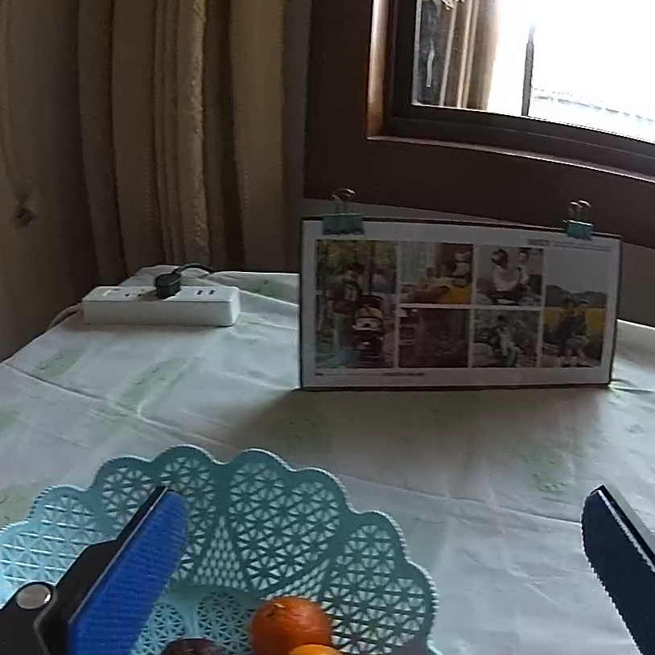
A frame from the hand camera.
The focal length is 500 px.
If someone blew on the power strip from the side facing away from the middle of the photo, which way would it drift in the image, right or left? right
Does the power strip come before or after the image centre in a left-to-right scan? before
